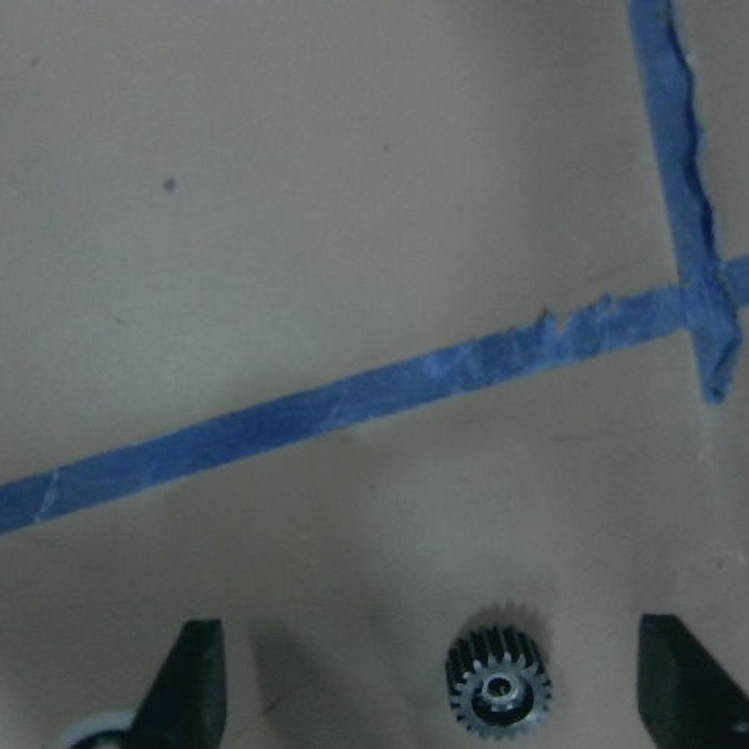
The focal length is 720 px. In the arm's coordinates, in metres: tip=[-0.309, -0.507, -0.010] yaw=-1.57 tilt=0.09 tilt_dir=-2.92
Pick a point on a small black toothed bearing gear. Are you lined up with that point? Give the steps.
Small black toothed bearing gear: pixel (496, 678)
Where the gripper would land: (426, 636)
Gap right in the picture ≈ 0.015 m
Gap up in the picture ≈ -0.007 m
Picture right, in the arm's axes = (cos(yaw), sin(yaw)) = (cos(-1.57), sin(-1.57)) = (0.001, -1.000)
Picture up, in the arm's axes = (-sin(yaw), cos(yaw)) = (1.000, 0.001)
Move = gap right × picture right + gap up × picture up = 0.015 × (0.001, -1.000) + (-0.007) × (1.000, 0.001) = (-0.007, -0.015) m
Target = tip + move = (-0.309, -0.507) + (-0.007, -0.015) = (-0.316, -0.522) m
Length of the move = √((-0.007)² + (-0.015)²) = 0.017 m
Lined up (within 0.02 m)? 0.017 < 0.02, so yes
